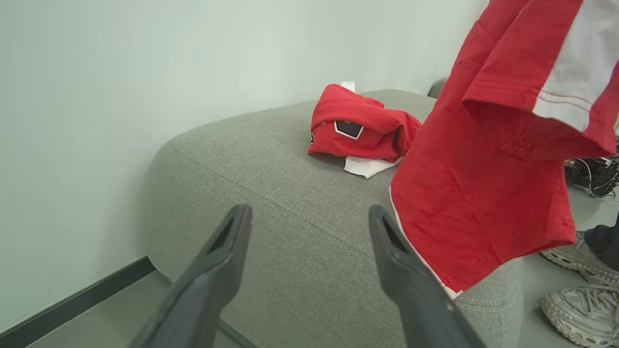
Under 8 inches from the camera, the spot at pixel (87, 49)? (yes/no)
no
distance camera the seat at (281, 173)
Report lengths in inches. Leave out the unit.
15.4
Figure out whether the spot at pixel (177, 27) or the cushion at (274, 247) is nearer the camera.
cushion at (274, 247)
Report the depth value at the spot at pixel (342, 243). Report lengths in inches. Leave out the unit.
12.6
